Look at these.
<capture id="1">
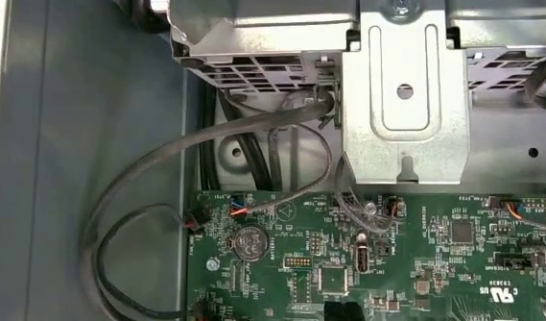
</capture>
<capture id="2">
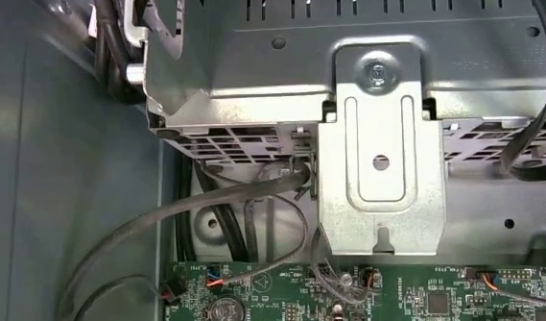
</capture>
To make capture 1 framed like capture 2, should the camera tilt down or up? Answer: up
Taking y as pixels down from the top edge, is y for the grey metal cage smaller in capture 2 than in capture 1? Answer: no
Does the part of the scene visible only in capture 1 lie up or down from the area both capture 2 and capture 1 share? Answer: down
